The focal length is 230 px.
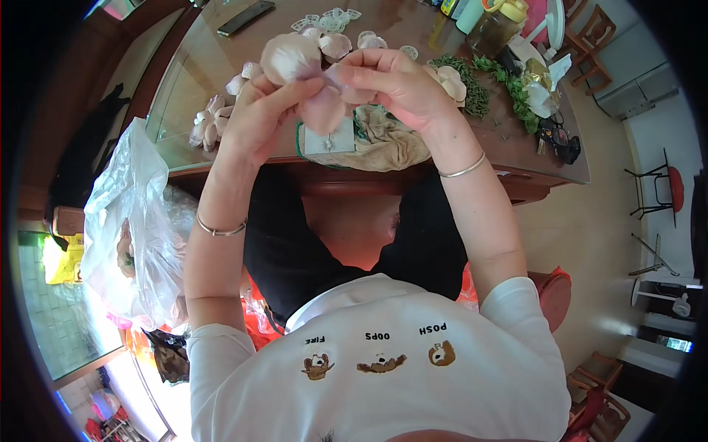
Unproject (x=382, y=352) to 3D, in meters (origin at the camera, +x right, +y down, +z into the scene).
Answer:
(0.019, 0.124, 0.198)

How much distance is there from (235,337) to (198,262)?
0.10m

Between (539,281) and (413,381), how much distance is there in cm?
73.3

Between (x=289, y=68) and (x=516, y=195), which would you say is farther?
(x=516, y=195)

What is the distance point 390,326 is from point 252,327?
59.1 centimetres

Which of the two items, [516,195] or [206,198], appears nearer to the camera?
[206,198]

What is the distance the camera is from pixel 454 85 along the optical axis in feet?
1.16

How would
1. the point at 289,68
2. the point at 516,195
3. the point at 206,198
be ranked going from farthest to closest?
the point at 516,195 > the point at 206,198 > the point at 289,68

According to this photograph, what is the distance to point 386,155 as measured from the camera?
357 millimetres

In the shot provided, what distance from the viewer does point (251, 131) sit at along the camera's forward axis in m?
0.16

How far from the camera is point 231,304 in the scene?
0.26 metres

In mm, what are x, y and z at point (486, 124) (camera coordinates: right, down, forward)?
(248, -206, 373)

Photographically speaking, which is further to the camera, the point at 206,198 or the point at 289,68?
the point at 206,198

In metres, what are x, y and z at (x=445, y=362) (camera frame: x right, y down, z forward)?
(0.080, 0.132, 0.179)

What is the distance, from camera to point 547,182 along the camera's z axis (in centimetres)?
48.6

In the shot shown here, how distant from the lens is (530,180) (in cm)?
48.7

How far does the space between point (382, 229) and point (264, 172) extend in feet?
1.79

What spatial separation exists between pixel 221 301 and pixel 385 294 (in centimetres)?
24.0

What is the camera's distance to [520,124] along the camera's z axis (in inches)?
15.31

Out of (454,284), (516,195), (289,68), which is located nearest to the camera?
(289,68)

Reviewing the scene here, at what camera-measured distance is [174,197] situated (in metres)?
0.39

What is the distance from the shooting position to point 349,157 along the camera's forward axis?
0.36 m

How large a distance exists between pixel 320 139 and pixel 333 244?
59.9 cm
